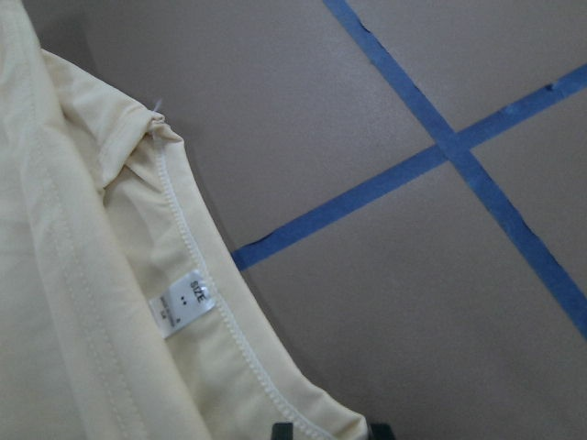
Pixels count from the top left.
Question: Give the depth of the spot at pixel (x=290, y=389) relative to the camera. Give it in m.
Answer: 0.161 m or so.

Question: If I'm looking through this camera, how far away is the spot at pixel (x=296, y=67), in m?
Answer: Approximately 0.221 m.

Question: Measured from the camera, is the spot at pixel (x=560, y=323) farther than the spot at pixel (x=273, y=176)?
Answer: No.

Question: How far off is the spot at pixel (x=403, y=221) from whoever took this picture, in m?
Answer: Roughly 0.181 m.

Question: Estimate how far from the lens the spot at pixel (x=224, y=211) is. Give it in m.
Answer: Maybe 0.199 m.

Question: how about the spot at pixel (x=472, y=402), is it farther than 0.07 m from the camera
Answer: Yes.

